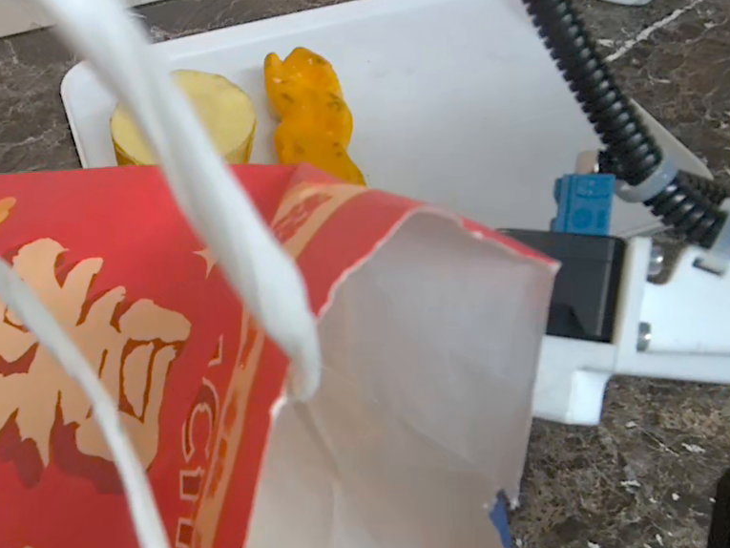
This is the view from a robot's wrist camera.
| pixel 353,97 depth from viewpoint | 48.9 centimeters |
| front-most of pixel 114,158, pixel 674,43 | Pixel 114,158 |
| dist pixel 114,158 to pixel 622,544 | 34.9 centimeters |
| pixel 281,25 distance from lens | 52.1 centimeters |
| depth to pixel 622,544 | 33.1 centimeters |
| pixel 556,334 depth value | 18.0 centimeters |
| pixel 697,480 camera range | 36.0 centimeters |
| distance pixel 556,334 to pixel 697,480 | 22.5 centimeters |
